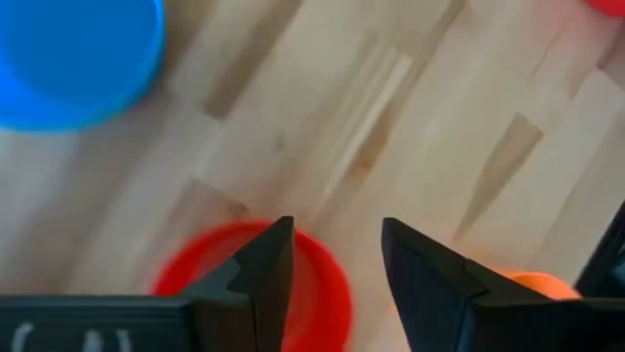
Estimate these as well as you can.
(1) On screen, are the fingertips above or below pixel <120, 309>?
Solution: The fingertips appear above pixel <120, 309> in the shot.
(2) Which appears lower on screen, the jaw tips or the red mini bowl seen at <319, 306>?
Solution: The red mini bowl seen at <319, 306> is lower in the photo.
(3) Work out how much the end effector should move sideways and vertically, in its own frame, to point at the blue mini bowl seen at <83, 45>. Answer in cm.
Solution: In the tool frame, pointing the fingers straight at the blue mini bowl seen at <83, 45> calls for a shift of 15.6cm left and 6.7cm up.
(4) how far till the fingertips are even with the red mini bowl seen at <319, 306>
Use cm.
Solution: The red mini bowl seen at <319, 306> is 9.7cm ahead.
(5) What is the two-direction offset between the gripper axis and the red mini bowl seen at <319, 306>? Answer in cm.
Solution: The alignment correction needed for the red mini bowl seen at <319, 306> in the tool frame is 0.7cm left and 11.8cm down.
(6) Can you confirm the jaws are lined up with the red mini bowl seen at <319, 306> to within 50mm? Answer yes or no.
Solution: No.
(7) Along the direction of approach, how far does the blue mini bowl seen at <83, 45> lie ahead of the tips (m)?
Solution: Looks like 0.117m.
